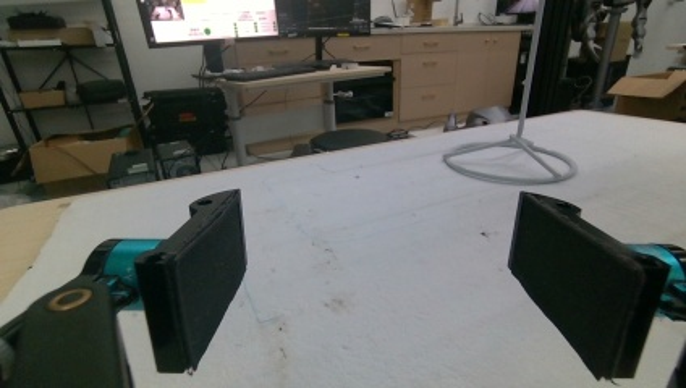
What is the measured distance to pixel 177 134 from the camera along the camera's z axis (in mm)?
2334

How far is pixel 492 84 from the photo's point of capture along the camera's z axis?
2.839 metres

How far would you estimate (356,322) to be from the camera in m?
0.190

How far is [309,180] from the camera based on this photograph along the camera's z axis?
402 mm

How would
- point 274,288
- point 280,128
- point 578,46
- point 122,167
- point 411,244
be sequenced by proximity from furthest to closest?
1. point 578,46
2. point 280,128
3. point 122,167
4. point 411,244
5. point 274,288

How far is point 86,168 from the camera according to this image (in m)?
1.993

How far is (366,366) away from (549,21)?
2.490 m

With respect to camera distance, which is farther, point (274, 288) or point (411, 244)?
point (411, 244)

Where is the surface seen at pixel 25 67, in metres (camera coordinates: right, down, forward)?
(-2.203, -0.882, 2.417)

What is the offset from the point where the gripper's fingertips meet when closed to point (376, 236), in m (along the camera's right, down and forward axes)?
(0.016, 0.026, 0.163)

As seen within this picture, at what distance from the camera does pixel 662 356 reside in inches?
6.41

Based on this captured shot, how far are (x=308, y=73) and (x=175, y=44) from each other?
0.564 metres

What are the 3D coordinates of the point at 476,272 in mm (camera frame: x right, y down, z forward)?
(87, 51, 229)

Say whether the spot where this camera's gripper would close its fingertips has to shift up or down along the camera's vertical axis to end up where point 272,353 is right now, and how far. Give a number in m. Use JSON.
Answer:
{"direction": "down", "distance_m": 0.071}

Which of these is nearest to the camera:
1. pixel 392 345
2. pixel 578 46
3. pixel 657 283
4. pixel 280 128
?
pixel 657 283

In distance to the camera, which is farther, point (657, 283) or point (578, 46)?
point (578, 46)

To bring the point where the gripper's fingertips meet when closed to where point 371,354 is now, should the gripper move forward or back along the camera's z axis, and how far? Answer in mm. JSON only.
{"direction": "forward", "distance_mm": 57}

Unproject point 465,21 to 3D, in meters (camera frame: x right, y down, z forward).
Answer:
(1.015, -1.438, 2.907)

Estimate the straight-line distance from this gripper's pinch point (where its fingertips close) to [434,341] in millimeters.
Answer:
98

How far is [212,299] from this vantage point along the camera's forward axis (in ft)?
0.250

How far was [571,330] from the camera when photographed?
7.2 centimetres

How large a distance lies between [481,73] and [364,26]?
135.0cm

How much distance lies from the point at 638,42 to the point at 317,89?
8.469ft

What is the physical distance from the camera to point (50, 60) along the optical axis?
96.25 inches

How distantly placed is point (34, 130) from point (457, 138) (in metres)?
2.994

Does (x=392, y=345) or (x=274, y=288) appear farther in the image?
(x=274, y=288)

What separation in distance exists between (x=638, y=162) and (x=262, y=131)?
172.3 cm
